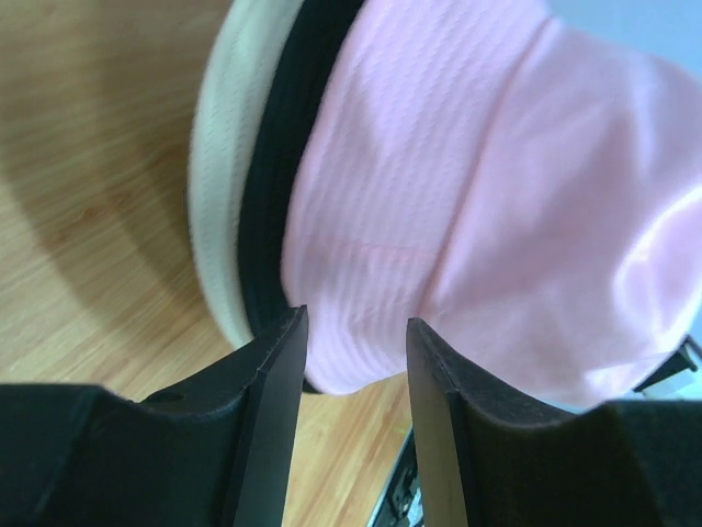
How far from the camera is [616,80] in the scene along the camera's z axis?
0.154 m

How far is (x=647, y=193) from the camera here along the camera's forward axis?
5.63 inches

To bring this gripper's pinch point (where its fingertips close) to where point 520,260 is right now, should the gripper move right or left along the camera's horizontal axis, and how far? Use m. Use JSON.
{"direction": "right", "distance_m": 0.062}

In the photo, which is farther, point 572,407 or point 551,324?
point 572,407

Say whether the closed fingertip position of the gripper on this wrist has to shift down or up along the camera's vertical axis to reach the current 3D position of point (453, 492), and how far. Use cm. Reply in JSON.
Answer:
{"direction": "down", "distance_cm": 2.0}

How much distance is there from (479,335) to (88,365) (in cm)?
19.5

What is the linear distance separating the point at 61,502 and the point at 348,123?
135 millimetres

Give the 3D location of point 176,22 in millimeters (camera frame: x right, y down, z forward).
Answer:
(-109, -147, 255)

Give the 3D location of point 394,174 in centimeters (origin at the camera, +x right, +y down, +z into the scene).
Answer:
(1.3, -3.4, 15.5)

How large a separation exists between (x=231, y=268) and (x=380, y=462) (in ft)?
1.388

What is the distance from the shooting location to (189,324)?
272 millimetres

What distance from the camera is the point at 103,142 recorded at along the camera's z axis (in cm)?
22.1

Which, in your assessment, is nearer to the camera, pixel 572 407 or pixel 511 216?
pixel 511 216

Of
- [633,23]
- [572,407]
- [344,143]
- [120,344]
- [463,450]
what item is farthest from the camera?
[633,23]

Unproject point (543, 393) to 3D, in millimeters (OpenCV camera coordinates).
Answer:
(83, 56, 190)

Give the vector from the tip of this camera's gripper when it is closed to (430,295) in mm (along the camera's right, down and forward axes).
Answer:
(30, -7, 25)

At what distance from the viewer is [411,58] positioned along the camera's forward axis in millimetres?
150

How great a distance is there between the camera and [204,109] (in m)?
0.152

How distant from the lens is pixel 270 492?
9.3cm

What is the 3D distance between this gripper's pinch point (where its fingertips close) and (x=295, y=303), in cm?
3.5

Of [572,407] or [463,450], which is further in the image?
[572,407]

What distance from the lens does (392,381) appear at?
0.538m

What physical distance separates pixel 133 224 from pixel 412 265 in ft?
0.537

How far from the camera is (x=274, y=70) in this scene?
15.3cm

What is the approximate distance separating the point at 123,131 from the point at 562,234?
22.3 centimetres

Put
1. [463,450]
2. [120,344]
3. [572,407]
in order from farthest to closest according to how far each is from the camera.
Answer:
[120,344], [572,407], [463,450]

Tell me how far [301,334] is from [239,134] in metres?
0.077
